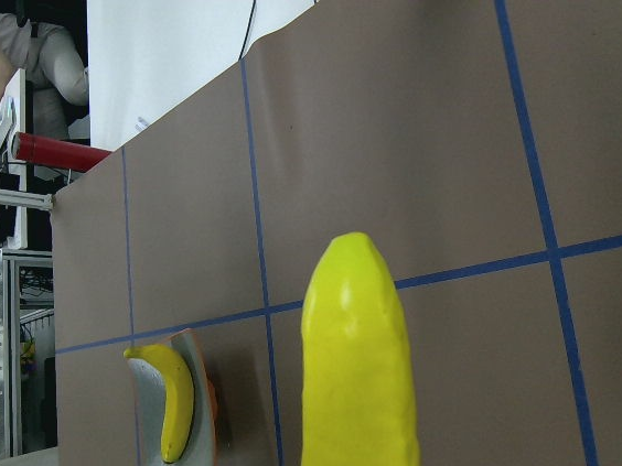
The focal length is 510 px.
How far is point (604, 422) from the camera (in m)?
0.430
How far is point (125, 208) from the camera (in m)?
1.048
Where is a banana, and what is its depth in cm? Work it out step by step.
Position in the image: (163, 358)
Endpoints: (150, 345), (186, 442)
Span in pixels = √((186 - 150)² + (442 - 345)²) = 103 px
Physical span ≈ 15.4 cm
Depth = focal length × physical span / span in pixels = 510 × 15.4 / 103 = 76.3 cm
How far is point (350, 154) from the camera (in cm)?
63.8
